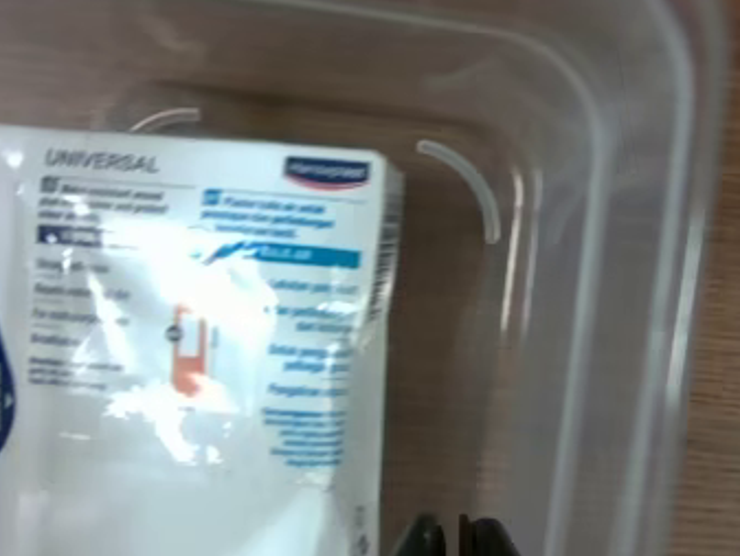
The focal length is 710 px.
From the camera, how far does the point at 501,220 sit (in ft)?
0.601

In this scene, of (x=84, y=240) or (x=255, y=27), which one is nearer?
(x=84, y=240)

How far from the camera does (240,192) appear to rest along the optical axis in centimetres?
14.7

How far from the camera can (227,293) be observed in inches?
5.82

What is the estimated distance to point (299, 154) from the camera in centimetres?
14.6

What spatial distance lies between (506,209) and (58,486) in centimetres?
11.9

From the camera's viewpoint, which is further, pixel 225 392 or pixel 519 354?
pixel 519 354

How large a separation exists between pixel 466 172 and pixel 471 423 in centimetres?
6.6

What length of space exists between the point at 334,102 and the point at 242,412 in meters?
0.082

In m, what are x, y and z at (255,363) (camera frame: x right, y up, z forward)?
(-0.022, -0.017, 0.148)

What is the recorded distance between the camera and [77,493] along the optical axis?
0.506ft

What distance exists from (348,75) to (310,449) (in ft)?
0.309

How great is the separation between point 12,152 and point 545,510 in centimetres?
14.9

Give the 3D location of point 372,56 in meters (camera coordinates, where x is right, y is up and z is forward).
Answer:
(0.001, 0.057, 0.184)

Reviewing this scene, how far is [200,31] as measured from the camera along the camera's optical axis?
0.615 ft

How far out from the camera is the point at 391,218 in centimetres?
15.1

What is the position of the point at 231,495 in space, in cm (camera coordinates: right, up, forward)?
(-2.8, -4.5, 15.0)

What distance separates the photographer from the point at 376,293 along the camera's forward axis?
0.147 m

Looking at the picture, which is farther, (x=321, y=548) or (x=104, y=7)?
(x=104, y=7)

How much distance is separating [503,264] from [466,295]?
0.041 ft

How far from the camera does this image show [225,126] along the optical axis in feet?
0.615
